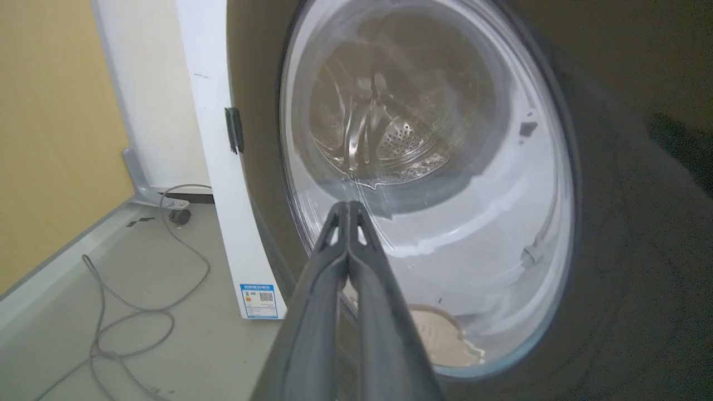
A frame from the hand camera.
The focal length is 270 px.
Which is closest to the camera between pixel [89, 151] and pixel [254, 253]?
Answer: pixel [254, 253]
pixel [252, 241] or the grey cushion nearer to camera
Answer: Not in the image
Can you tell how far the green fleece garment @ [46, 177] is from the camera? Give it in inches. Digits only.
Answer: Not in the image
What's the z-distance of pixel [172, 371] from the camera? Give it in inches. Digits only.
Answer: 21.3
